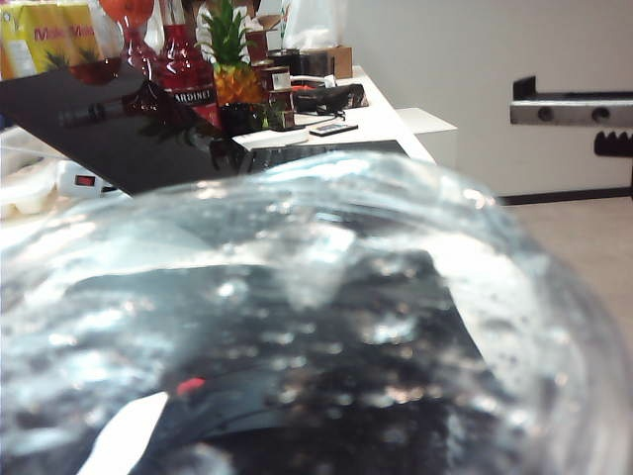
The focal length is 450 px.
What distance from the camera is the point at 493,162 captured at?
190.2 cm

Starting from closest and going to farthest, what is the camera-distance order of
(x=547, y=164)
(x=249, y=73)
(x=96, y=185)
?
(x=96, y=185), (x=249, y=73), (x=547, y=164)

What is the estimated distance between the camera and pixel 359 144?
0.672 m

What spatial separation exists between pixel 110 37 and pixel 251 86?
0.254m

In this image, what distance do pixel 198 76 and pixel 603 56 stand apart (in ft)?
5.663

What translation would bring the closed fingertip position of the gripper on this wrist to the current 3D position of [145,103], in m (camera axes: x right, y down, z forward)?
(-0.204, -0.199, 0.443)

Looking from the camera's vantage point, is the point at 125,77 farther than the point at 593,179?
No

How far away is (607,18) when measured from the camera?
1676 millimetres

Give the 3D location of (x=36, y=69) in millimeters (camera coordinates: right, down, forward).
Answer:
(-410, -240, 638)

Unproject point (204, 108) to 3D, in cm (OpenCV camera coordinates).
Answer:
(-17.8, -19.2, 66.2)

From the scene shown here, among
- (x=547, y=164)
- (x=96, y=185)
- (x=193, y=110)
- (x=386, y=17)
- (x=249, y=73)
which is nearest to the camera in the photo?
(x=96, y=185)

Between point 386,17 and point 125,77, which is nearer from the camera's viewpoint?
point 125,77

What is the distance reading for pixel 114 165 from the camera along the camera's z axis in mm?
383

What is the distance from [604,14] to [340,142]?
1.571 metres

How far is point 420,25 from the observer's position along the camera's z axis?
5.323 ft

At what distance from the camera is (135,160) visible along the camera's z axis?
1.364 feet

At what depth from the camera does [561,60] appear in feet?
5.677

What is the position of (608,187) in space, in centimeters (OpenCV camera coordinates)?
(127.2, -22.9, 202.3)

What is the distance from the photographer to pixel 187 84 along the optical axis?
0.646 m

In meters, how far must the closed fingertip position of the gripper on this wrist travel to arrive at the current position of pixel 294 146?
0.589

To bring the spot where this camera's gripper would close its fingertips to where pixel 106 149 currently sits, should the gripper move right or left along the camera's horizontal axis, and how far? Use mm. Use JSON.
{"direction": "left", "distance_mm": 182}

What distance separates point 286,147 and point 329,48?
81.3cm

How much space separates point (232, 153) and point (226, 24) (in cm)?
25.6

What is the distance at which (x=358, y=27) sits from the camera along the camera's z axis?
1595 mm

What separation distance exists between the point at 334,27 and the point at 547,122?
132.6 centimetres

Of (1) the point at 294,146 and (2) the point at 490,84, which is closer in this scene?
(1) the point at 294,146
